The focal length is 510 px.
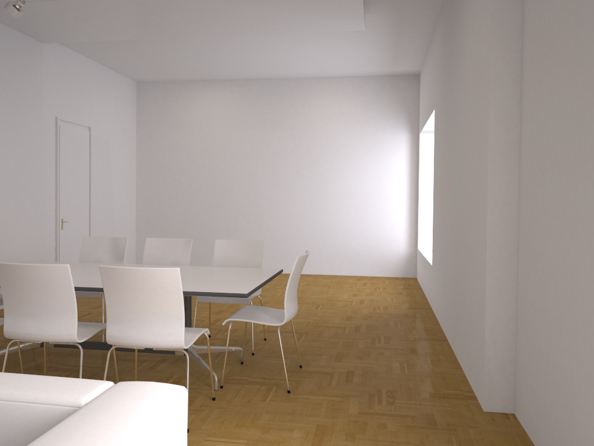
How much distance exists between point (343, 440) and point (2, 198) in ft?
16.7

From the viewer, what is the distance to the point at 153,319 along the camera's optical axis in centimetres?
290

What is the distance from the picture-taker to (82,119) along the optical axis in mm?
7900

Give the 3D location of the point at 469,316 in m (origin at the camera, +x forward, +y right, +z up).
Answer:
(3.75, 1.26, -0.76)

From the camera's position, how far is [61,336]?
3.00 meters

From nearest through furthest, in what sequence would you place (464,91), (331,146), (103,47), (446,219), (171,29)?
1. (464,91)
2. (446,219)
3. (171,29)
4. (103,47)
5. (331,146)

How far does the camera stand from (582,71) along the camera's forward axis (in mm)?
2189

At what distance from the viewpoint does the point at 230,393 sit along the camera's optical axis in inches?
136

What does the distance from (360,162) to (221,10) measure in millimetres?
4229

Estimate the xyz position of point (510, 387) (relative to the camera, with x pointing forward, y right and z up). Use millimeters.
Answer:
(3185, 1320, -1081)

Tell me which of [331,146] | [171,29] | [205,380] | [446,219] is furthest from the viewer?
[331,146]

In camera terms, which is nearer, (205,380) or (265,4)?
(205,380)

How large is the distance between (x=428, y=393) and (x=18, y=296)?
8.79 ft

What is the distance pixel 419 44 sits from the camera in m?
7.16

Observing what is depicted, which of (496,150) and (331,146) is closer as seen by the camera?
(496,150)

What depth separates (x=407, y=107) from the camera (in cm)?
888

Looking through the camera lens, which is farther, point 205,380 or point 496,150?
point 205,380

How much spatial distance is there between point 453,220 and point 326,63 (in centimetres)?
446

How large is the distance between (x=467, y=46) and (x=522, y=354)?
2348mm

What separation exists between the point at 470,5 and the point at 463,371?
280 centimetres

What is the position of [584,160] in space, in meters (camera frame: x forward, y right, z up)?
(2.15, 1.20, 0.22)

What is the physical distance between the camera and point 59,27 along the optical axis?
6068 mm

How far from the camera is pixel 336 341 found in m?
4.78
